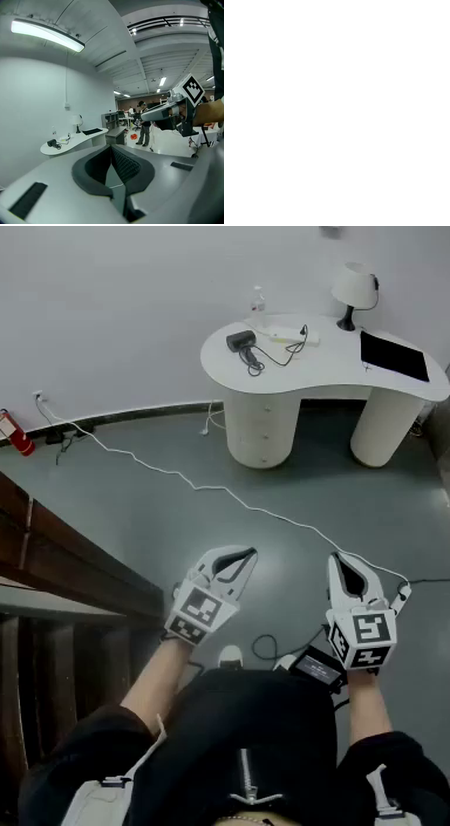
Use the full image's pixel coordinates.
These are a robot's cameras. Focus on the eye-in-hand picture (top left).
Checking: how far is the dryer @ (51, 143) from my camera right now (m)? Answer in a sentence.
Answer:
The dryer @ (51, 143) is at a depth of 0.66 metres.
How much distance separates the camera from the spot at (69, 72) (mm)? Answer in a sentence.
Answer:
The distance between the lens and the spot at (69, 72) is 1201 millimetres.
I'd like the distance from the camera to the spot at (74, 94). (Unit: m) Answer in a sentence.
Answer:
From the viewpoint of this photo, the spot at (74, 94) is 1.33 metres away.
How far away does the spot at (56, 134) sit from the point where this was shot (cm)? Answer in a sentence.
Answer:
From the viewpoint of this photo, the spot at (56, 134) is 87 centimetres away.
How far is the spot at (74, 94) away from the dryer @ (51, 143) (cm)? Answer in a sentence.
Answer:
The spot at (74, 94) and the dryer @ (51, 143) sit about 104 centimetres from each other.
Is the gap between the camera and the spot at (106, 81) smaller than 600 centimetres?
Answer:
yes
